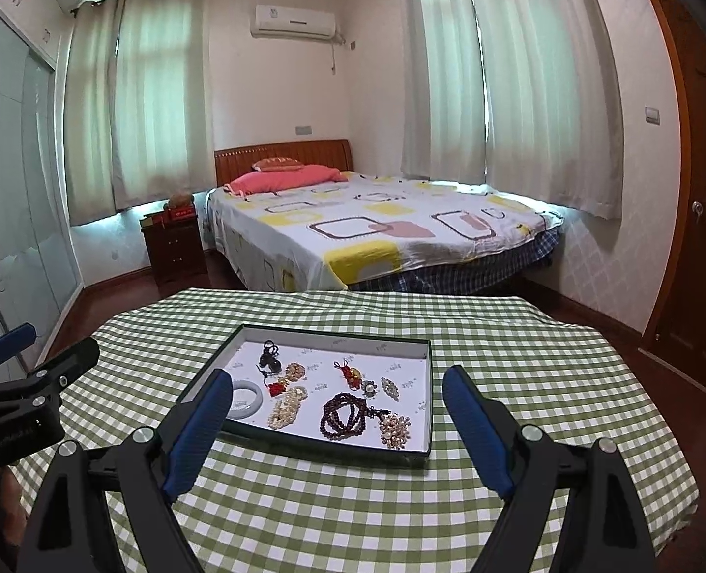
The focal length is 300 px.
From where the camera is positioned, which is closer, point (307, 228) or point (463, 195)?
point (307, 228)

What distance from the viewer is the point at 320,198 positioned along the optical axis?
1.58m

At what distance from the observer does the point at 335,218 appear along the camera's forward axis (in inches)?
42.58

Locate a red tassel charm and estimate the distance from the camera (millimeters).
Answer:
(348, 373), 433 millimeters

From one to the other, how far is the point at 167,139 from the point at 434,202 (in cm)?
213.9

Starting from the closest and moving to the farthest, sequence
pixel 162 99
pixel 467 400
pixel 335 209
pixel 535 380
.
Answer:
pixel 467 400 < pixel 535 380 < pixel 335 209 < pixel 162 99

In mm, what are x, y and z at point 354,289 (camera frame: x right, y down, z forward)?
(4, 7, 776)

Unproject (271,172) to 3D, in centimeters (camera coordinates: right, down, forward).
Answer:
(-63.7, -91.4, 221.7)

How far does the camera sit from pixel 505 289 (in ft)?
4.29

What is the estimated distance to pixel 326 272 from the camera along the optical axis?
0.72 metres

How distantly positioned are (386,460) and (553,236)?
1529 mm

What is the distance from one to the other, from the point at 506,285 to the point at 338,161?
2.24 metres

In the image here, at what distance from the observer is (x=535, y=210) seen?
1.45 m

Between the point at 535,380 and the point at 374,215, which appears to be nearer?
the point at 535,380

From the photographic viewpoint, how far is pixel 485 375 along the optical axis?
425mm

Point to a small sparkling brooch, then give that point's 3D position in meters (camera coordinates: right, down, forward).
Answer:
[389, 388], at (0.054, 0.145, 0.413)

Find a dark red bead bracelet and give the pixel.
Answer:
[345, 415]

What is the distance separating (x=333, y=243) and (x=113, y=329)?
0.62 meters

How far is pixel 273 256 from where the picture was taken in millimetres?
986

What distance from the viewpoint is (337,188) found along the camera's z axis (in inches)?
77.94
